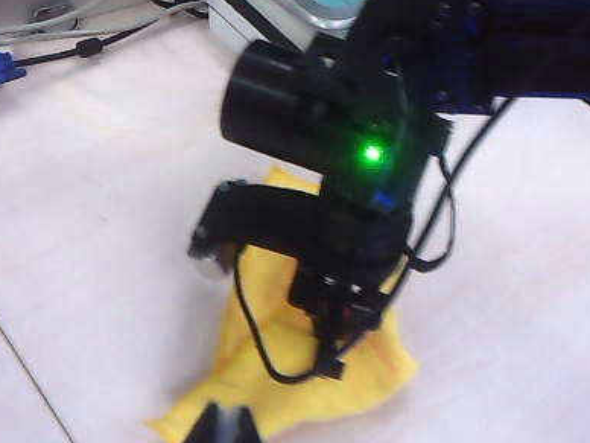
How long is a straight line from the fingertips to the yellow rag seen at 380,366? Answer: 38.6 cm.
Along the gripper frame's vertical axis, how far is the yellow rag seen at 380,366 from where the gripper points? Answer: Down: 27.4 cm.
